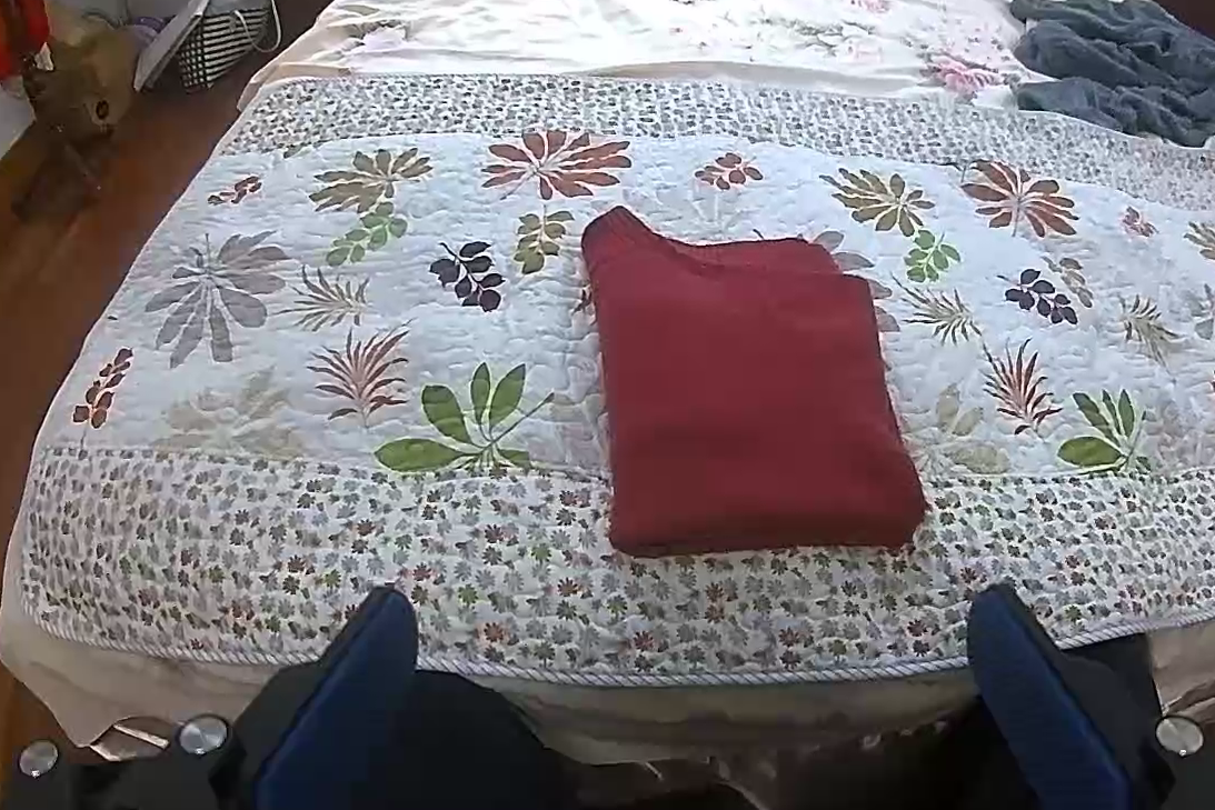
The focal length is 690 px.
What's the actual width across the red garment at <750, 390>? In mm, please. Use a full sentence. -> Side to side, the width of the red garment at <750, 390> is about 226 millimetres.
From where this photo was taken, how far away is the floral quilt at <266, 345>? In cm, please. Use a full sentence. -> The camera sees the floral quilt at <266, 345> at a depth of 51 centimetres.
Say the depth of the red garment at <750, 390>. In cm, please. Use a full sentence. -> Measured from the camera, the red garment at <750, 390> is 51 centimetres away.
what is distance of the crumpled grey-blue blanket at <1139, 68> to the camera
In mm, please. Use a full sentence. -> Relative to the camera, the crumpled grey-blue blanket at <1139, 68> sits at a depth of 1010 millimetres.
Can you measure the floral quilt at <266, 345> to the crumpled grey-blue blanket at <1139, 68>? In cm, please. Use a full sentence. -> The crumpled grey-blue blanket at <1139, 68> lies at a distance from the floral quilt at <266, 345> of about 148 centimetres.
